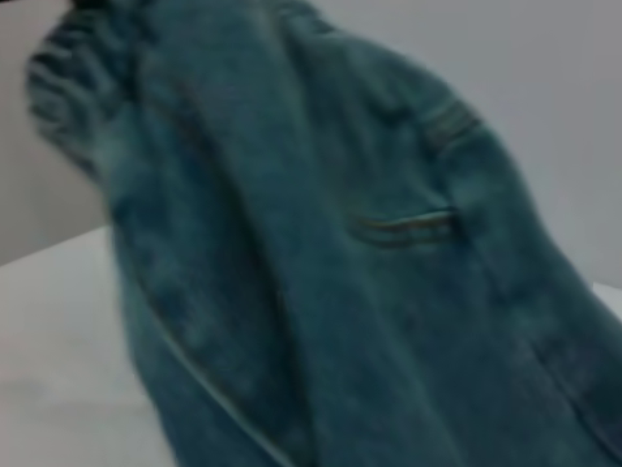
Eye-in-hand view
> How far back from the lens is point [425, 9]? (Unit: meters)
0.461 meters.
> How far back from the lens is point [510, 55]? (Unit: meters)
0.428 meters.
> How far back from the lens is point [599, 158]? (Unit: meters)
0.412 meters.
